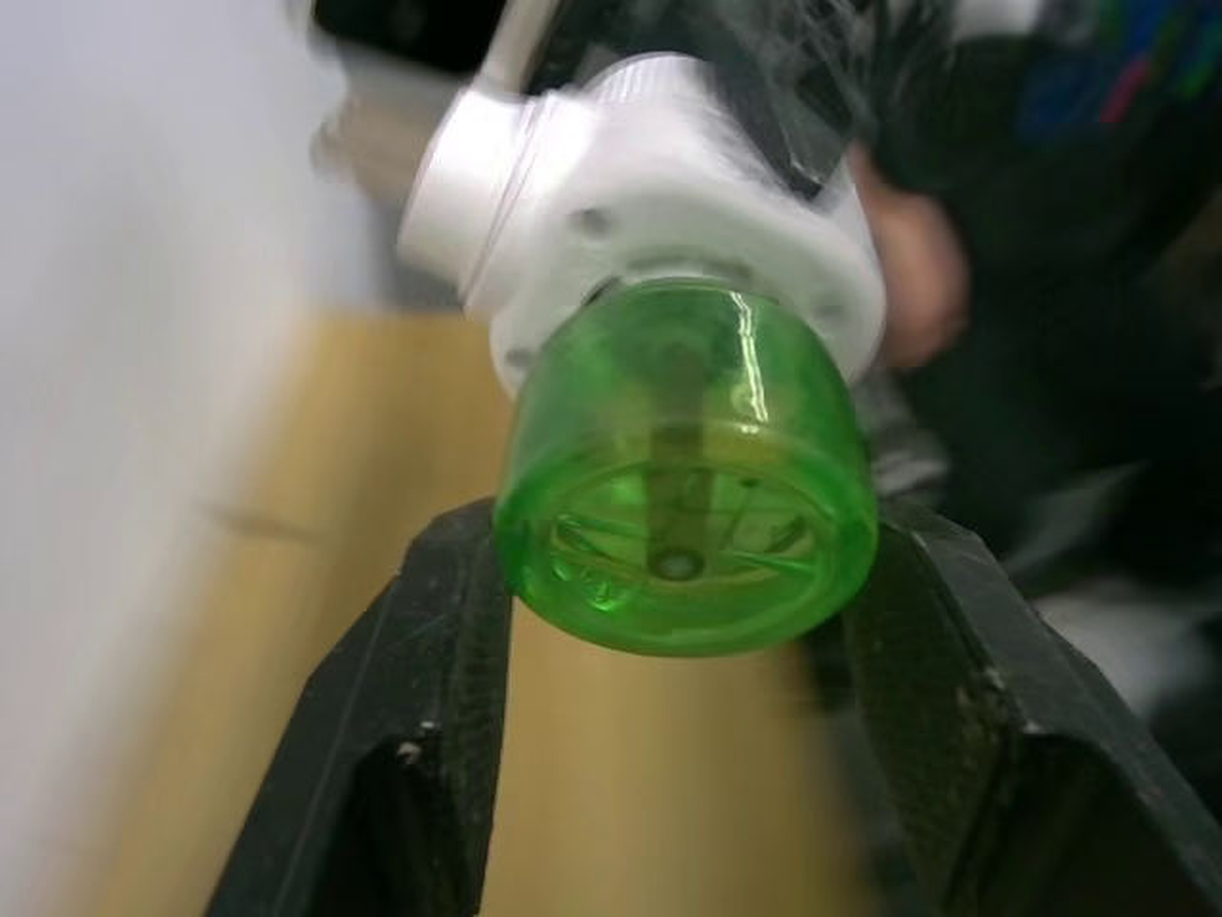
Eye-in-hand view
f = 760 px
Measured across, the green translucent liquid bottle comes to 3.7 centimetres.
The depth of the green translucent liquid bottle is 7.6 centimetres.
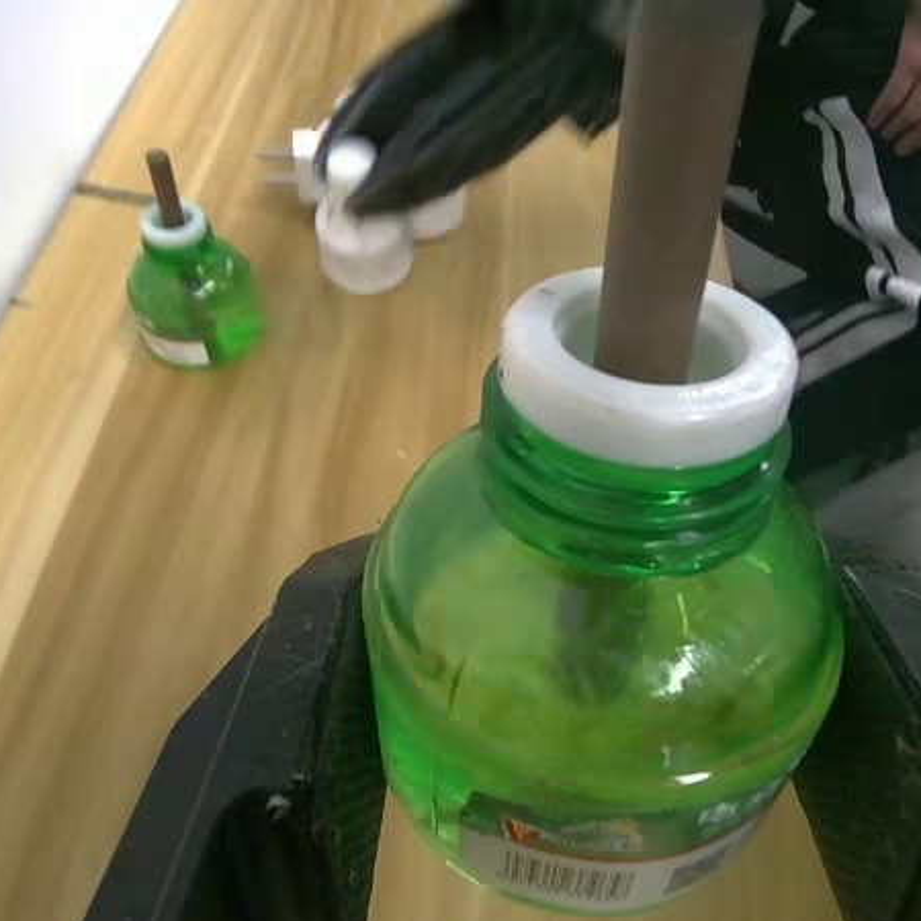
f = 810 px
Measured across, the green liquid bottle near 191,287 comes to 4.0 centimetres.
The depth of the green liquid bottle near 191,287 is 26.3 centimetres.
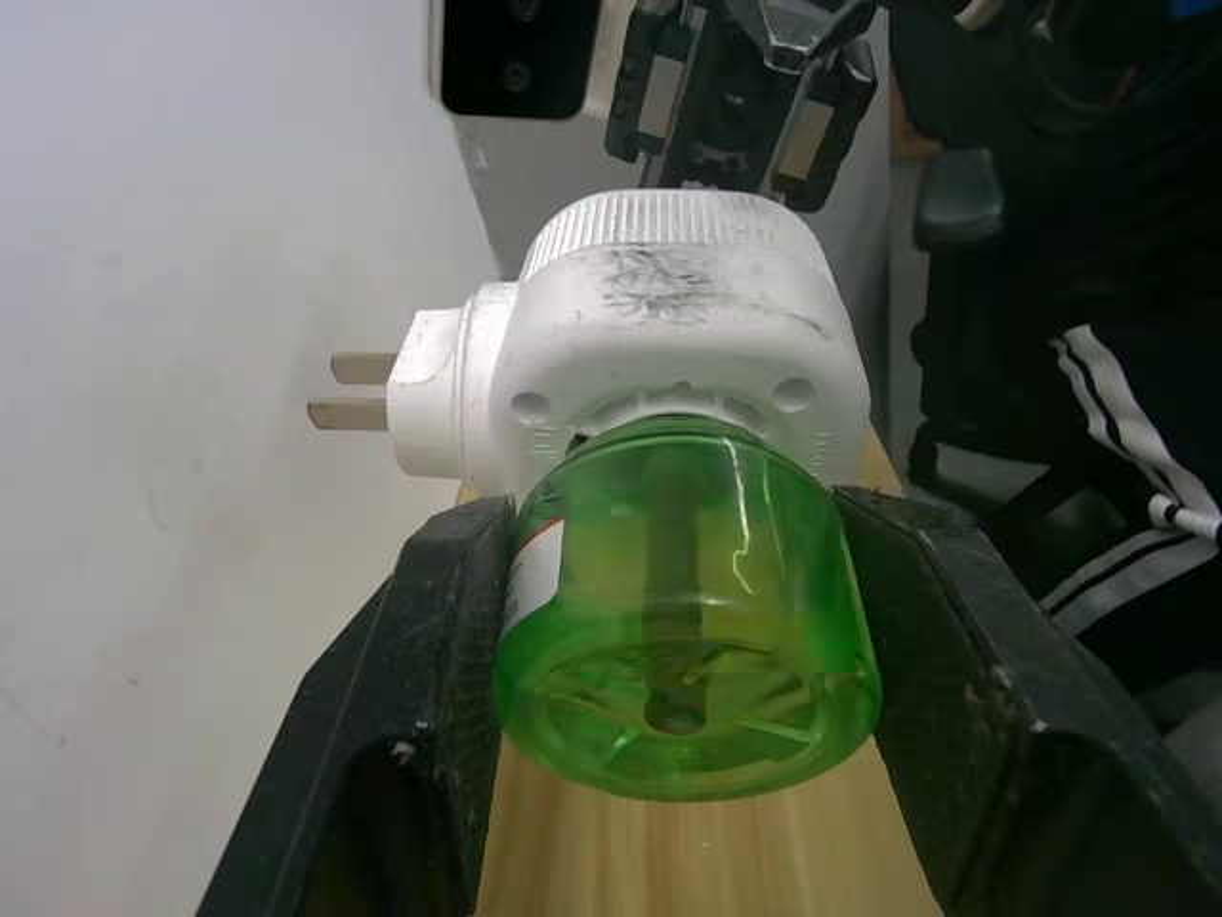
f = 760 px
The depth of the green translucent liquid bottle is 7.1 centimetres.
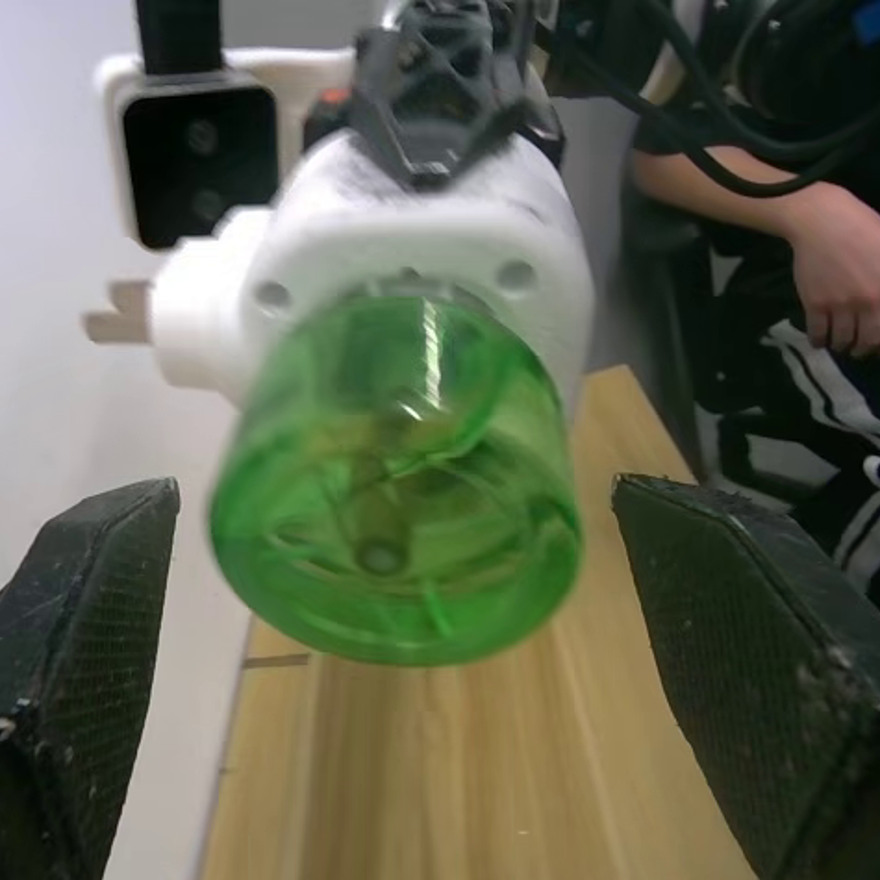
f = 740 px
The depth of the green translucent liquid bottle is 9.1 centimetres.
